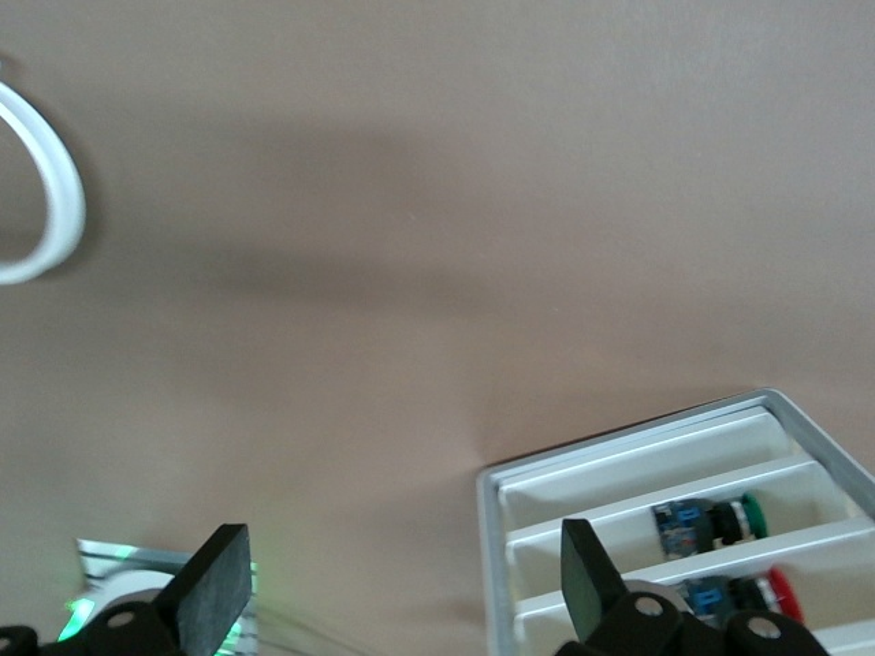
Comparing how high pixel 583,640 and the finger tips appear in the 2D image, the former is lower.
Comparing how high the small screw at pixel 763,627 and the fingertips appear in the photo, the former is lower.
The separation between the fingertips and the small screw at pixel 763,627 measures 0.098 metres.
